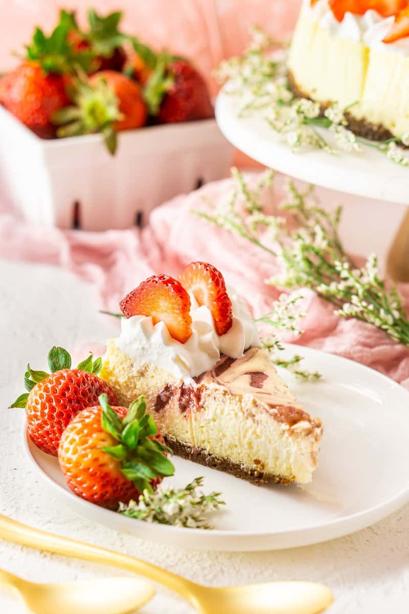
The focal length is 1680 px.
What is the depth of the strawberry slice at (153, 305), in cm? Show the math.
Endpoints: (121, 301), (192, 334)
True span ≈ 3.6 cm
Apparent span = √((192 − 121)² + (334 − 301)²) = 78 px
Depth = focal length × true span ÷ apparent span = 1680 × 3.6 ÷ 78 = 77.5 cm
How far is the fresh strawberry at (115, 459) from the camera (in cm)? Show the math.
Endpoints: (89, 407), (135, 501)
True span ≈ 4.5 cm
Apparent span = √((135 − 89)² + (501 − 407)²) = 105 px
Depth = focal length × true span ÷ apparent span = 1680 × 4.5 ÷ 105 = 72.0 cm
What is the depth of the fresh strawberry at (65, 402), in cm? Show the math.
Endpoints: (26, 423), (101, 359)
True span ≈ 4.4 cm
Apparent span = √((101 − 26)² + (423 − 359)²) = 99 px
Depth = focal length × true span ÷ apparent span = 1680 × 4.4 ÷ 99 = 74.7 cm
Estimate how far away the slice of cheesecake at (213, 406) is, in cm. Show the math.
Endpoints: (109, 342), (310, 480)
True span ≈ 11.1 cm
Apparent span = √((310 − 109)² + (480 − 342)²) = 244 px
Depth = focal length × true span ÷ apparent span = 1680 × 11.1 ÷ 244 = 76.4 cm
